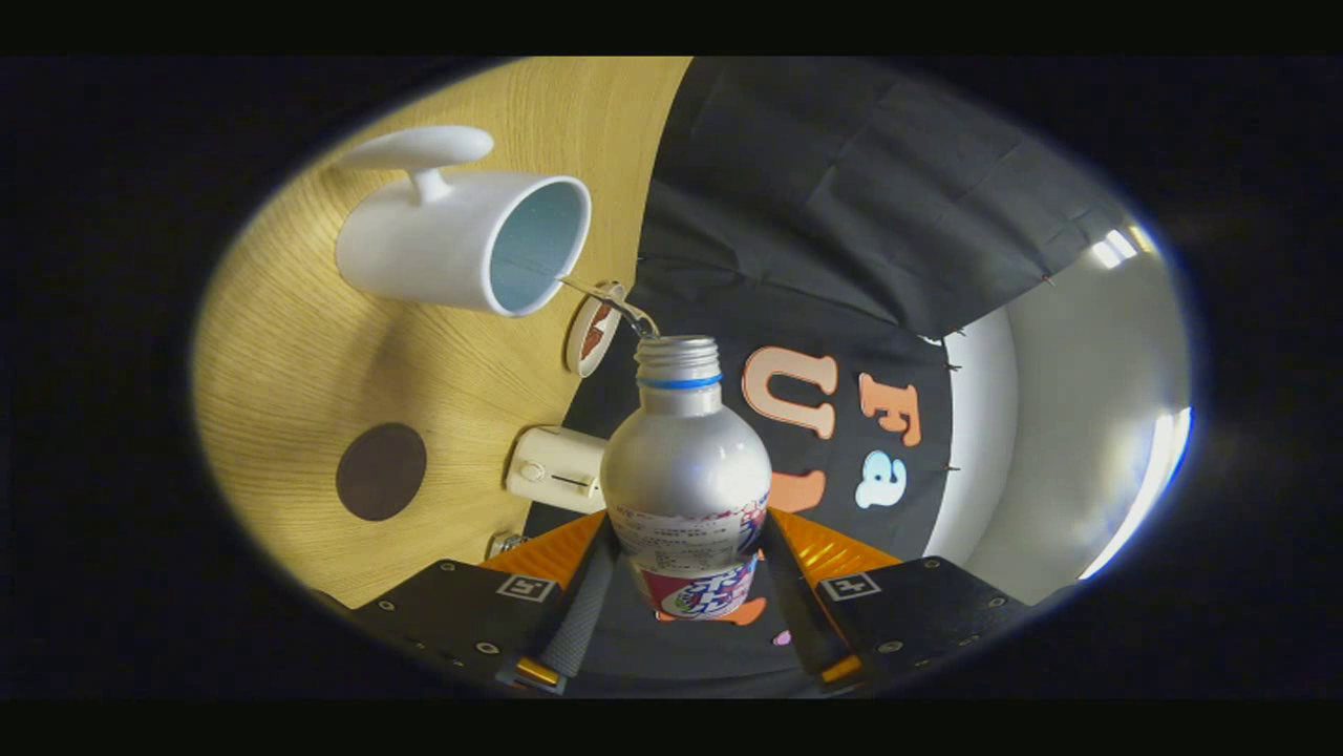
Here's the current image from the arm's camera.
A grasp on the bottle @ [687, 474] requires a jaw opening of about 58 millimetres.
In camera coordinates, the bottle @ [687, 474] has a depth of 102 millimetres.
